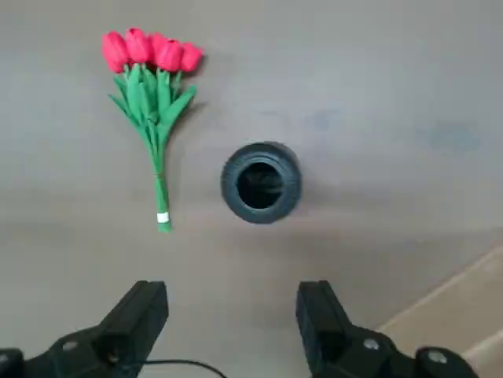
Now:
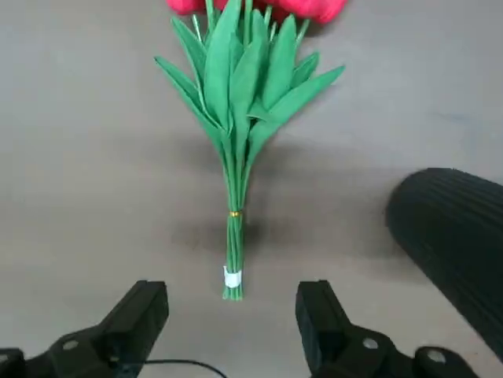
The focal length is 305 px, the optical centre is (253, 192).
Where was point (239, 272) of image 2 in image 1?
[166, 212]
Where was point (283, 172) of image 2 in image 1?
[185, 152]
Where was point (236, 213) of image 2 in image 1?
[157, 175]
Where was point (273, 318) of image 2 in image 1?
[190, 244]
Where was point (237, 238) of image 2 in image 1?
[160, 190]
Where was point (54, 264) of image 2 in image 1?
[60, 219]
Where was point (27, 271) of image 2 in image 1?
[45, 225]
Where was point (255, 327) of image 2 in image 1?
[180, 251]
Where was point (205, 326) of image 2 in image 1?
[150, 253]
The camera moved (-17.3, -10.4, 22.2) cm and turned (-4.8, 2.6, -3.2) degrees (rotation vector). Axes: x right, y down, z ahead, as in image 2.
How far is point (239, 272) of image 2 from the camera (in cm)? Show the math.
In image 1: (166, 212)
Lens distortion: small
With the camera's turn undone = (166, 212) rotated by (4.8, -2.6, 3.2) degrees = (151, 181)
Disparity in y = 181 - 272 = -91 px
Pixels from centre = 181 - 192 = -11 px
Depth = (focal length * move down - pixels from centre * move ahead) / disparity = (305 * (-10.4) - (-11) * 22.2) / (-91) = (-3172 - (-244.2)) / (-91) = -2927.8 / (-91) = 32.2 cm
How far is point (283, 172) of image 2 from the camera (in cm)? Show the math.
In image 1: (185, 152)
Lens distortion: small
With the camera's turn undone = (185, 152) rotated by (4.8, -2.6, 3.2) degrees = (172, 121)
Disparity in x = 172 - 283 = -111 px
Pixels from centre = 172 - 253 = -81 px
Depth = (focal length * move right - pixels from centre * move ahead) / disparity = (305 * (-17.3) - (-81) * 22.2) / (-111) = (-5276.5 - (-1798.2)) / (-111) = -3478.3 / (-111) = 31.3 cm
